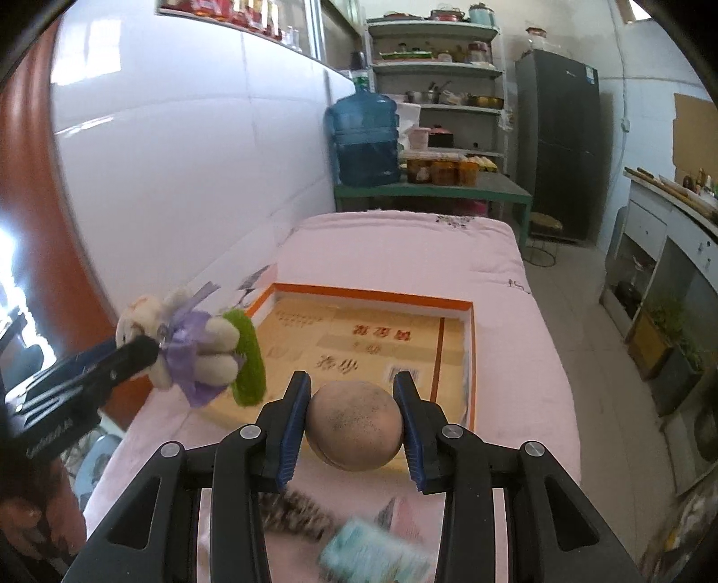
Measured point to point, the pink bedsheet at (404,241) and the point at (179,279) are 43.4 cm apart.
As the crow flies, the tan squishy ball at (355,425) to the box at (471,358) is 22.6 cm.
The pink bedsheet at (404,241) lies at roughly 56.1 cm from the camera.
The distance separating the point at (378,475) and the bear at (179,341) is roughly 19.4 cm.
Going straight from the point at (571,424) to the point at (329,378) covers 28.2 cm.
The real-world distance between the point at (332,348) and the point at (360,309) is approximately 8.3 cm.
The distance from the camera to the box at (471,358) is 27.3 cm.
